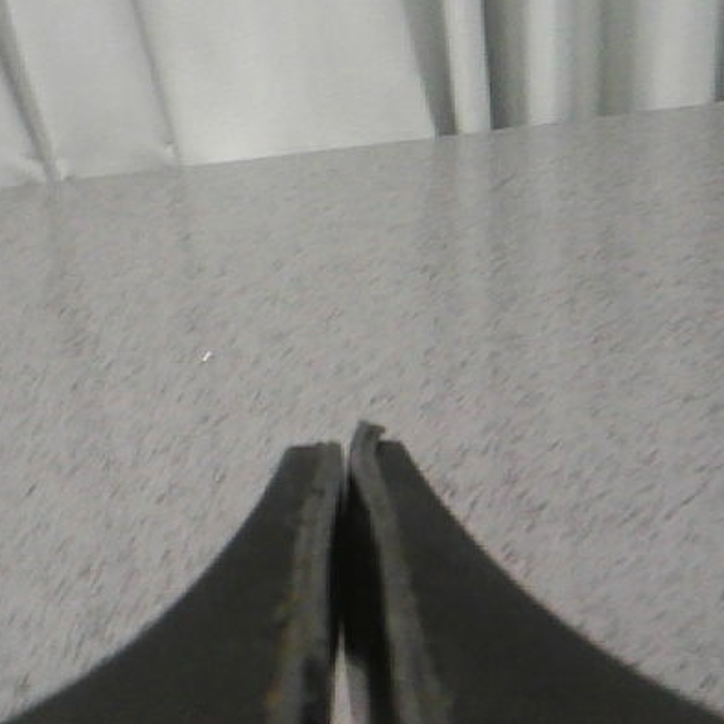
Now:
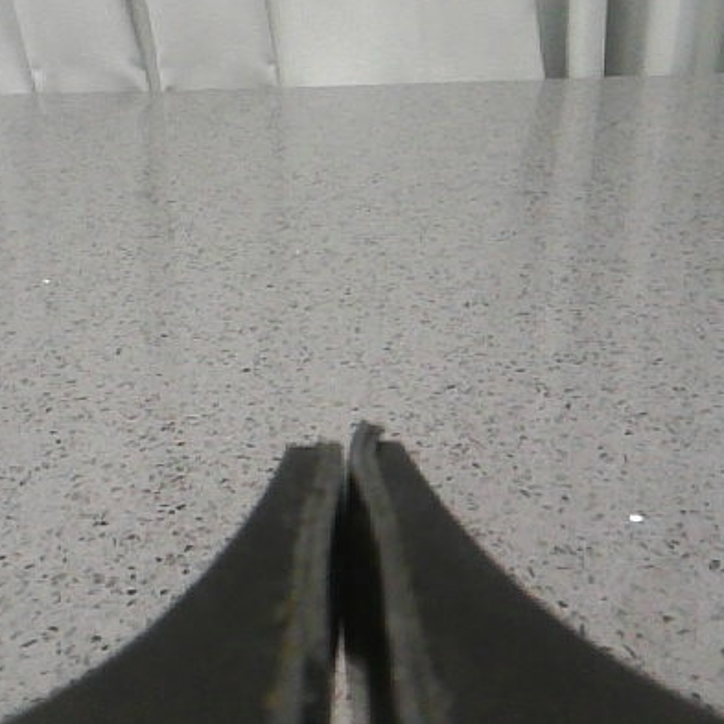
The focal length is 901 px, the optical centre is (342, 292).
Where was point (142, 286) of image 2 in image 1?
[53, 413]
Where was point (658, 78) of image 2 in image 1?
[542, 127]
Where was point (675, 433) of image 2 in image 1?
[576, 525]
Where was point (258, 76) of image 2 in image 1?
[156, 158]
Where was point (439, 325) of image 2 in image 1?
[349, 426]
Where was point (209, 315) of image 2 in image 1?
[122, 441]
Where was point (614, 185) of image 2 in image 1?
[507, 250]
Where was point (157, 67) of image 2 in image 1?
[53, 157]
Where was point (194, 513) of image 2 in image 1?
hidden
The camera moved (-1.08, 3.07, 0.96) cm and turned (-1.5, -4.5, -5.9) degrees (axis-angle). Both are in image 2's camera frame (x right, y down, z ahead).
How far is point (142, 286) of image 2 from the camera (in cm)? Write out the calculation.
In image 1: (53, 413)
Lens distortion: small
Without the rotation = (53, 413) rotated by (1.5, 4.5, 5.9) degrees = (120, 361)
Parallax in y = 361 - 286 = 75 px
Pixels from centre = 361 - 292 = 69 px
Depth = (focal length * move down - pixels from centre * move ahead) / parallax = (901 * 3.07 - 69 * 0.96) / 75 = (2766.07 - 66.24) / 75 = 2699.83 / 75 = 36.0 cm
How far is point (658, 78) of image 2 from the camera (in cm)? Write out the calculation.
In image 1: (542, 127)
Lens distortion: small
Without the rotation = (542, 127) rotated by (1.5, 4.5, 5.9) degrees = (637, 124)
Parallax in y = 124 - 78 = 46 px
Pixels from centre = 124 - 292 = -168 px
Depth = (focal length * move down - pixels from centre * move ahead) / parallax = (901 * 3.07 - (-168) * 0.96) / 46 = (2766.07 - (-161.28)) / 46 = 2927.35 / 46 = 63.6 cm
